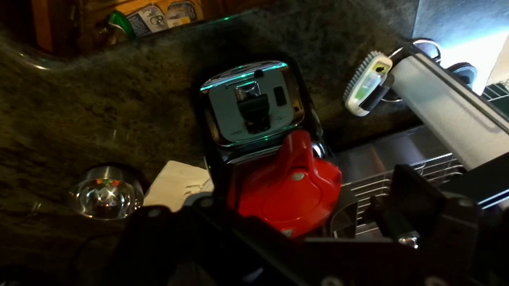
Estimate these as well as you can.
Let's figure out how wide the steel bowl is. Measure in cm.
12.0 cm
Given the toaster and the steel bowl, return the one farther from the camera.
the steel bowl
